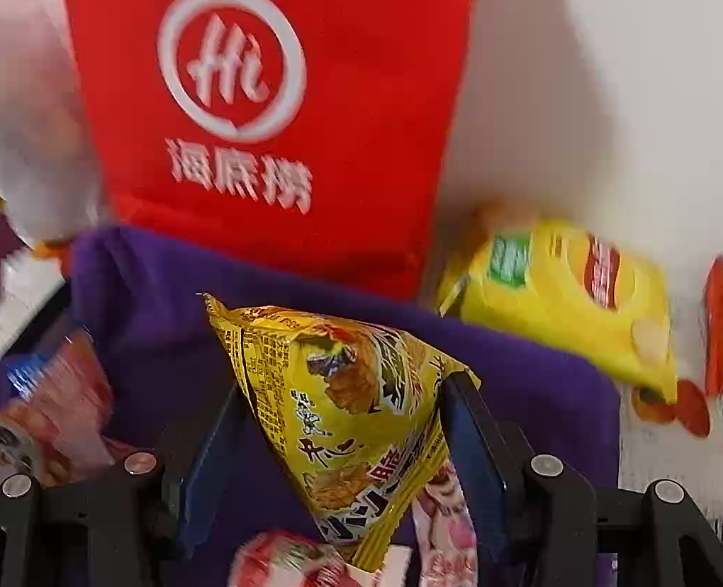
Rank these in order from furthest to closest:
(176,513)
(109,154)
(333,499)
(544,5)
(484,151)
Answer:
1. (484,151)
2. (109,154)
3. (544,5)
4. (333,499)
5. (176,513)

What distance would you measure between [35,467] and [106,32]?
229 mm

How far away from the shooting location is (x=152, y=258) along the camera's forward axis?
263mm

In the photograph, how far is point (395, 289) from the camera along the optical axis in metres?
0.262

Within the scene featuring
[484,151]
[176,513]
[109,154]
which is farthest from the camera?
[484,151]

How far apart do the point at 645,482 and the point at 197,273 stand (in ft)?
1.031

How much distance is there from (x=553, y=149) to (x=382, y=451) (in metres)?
0.275

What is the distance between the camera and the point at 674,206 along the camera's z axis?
285mm

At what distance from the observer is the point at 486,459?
8.0 cm

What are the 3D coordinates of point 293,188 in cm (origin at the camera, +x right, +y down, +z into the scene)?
(-3.7, -5.7, 23.0)

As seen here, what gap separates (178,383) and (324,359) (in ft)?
0.614

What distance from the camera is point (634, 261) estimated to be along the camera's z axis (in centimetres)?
28.6

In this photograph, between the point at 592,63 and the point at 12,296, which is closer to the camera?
the point at 592,63

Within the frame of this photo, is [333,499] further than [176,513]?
Yes

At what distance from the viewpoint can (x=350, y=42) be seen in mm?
165

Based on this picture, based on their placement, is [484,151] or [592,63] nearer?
[592,63]

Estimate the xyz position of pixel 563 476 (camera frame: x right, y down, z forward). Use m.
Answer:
(0.038, 0.035, 0.072)

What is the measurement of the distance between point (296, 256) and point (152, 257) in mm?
99

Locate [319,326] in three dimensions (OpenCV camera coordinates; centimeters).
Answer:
(-0.8, 0.7, 8.8)

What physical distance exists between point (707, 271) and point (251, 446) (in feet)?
1.331

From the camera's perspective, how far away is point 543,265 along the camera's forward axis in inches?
10.57

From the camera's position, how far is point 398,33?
156mm

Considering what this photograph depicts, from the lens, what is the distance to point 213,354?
0.249 metres
